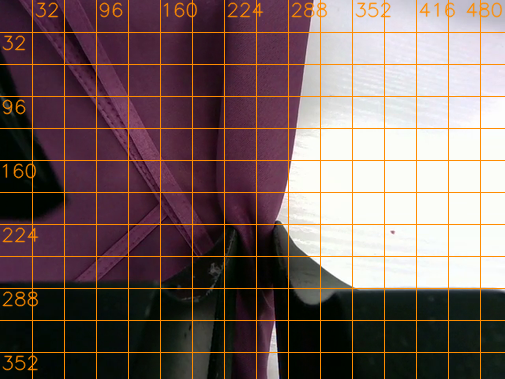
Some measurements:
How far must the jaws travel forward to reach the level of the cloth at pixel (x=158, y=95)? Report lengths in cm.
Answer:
5 cm.
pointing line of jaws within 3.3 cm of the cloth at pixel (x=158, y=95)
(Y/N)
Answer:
N.
